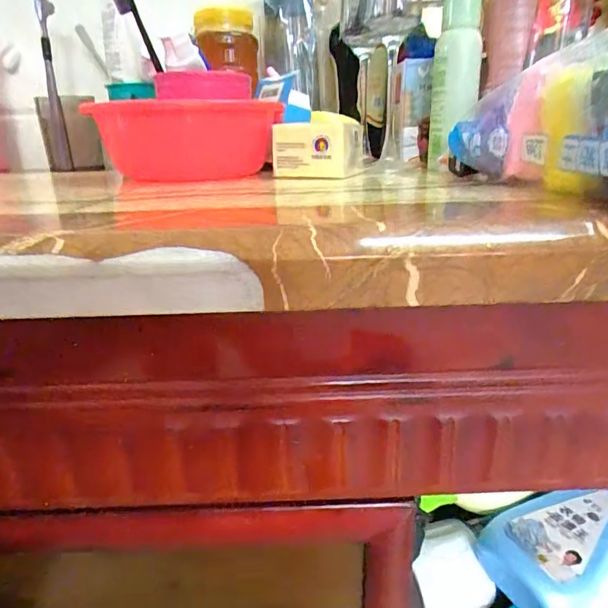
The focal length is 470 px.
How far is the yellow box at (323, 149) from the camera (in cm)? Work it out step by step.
Endpoints: (272, 145), (363, 145)
Physical size ≈ 9.0 cm
Apparent size = 363 − 272 = 91 px
Depth = focal length × physical size ÷ apparent size = 470 × 9.0 ÷ 91 = 46.5 cm
